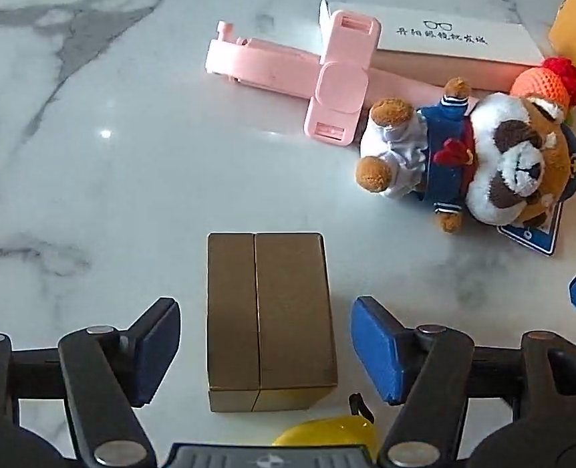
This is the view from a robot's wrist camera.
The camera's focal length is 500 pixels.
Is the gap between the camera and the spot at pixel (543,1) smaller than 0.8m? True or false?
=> true
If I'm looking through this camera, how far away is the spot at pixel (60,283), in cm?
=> About 23.5cm from the camera.
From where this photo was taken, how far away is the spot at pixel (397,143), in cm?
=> 24.2cm.
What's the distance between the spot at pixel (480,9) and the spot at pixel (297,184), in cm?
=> approx 26.4cm
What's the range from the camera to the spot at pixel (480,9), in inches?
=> Roughly 15.3in from the viewpoint.
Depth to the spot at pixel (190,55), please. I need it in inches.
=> The camera is 12.5in from the spot at pixel (190,55).
